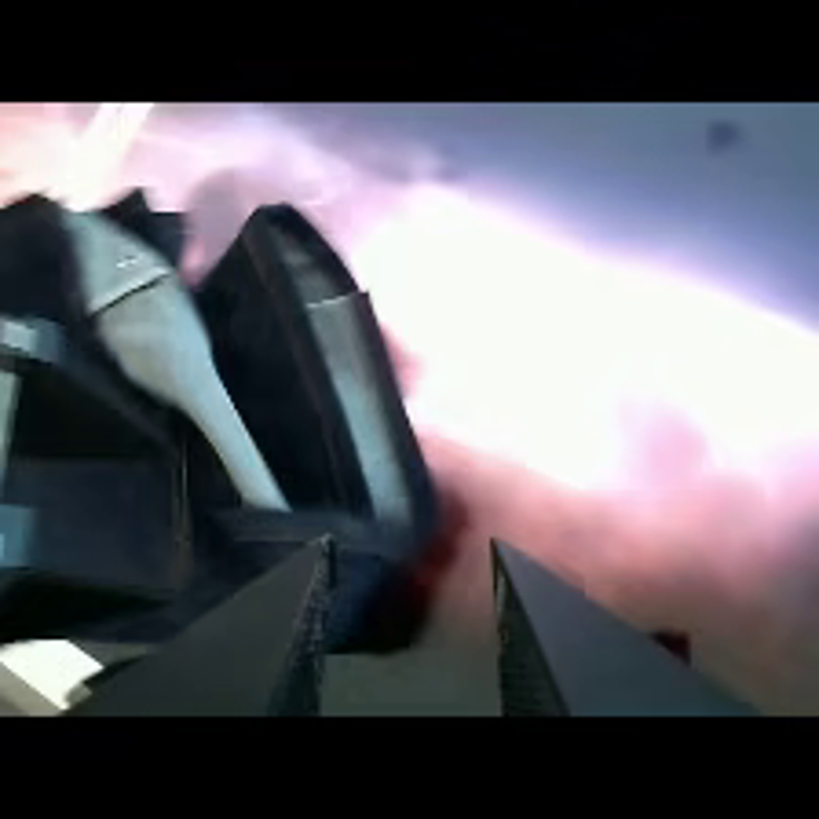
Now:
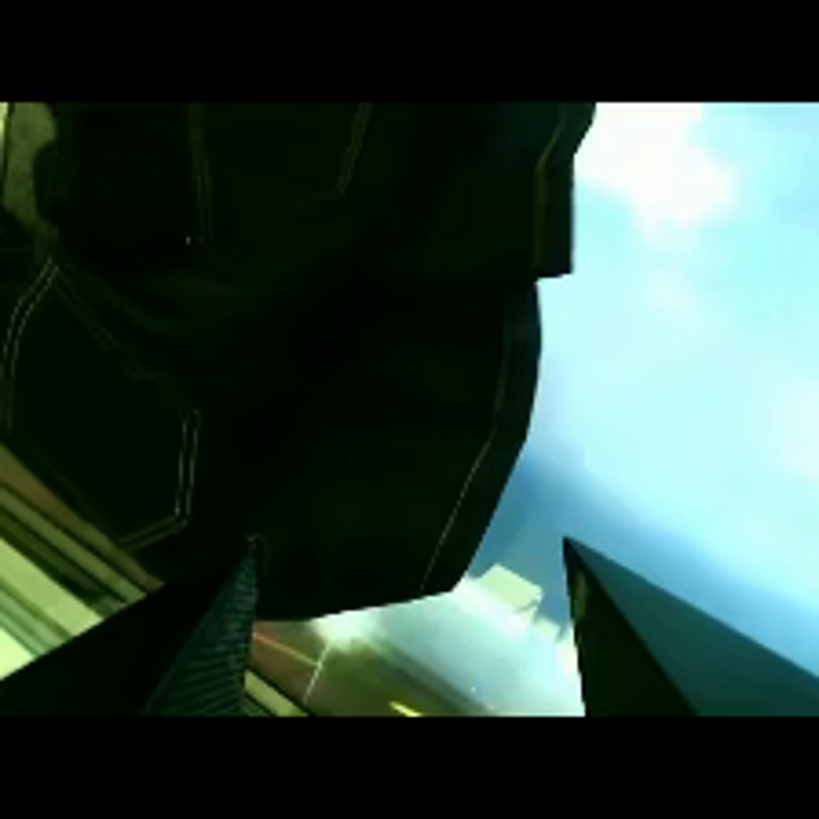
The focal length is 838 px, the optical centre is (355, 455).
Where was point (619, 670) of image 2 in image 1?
on the gripper
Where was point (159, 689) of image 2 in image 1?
on the gripper
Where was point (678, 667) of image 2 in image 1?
on the gripper
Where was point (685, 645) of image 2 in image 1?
on the gripper
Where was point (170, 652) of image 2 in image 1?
on the gripper
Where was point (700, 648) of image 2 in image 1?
on the gripper
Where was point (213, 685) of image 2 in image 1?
on the gripper
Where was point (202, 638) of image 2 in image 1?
on the gripper
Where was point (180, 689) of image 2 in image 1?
on the gripper
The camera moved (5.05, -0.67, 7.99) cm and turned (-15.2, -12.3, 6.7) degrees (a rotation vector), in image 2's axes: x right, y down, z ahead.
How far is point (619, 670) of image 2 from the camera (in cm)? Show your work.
In image 1: it moves with the camera, so can't triangulate
Estimated depth ≈ 14.7 cm
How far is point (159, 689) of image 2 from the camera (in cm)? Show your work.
In image 1: it moves with the camera, so can't triangulate
Estimated depth ≈ 12.4 cm
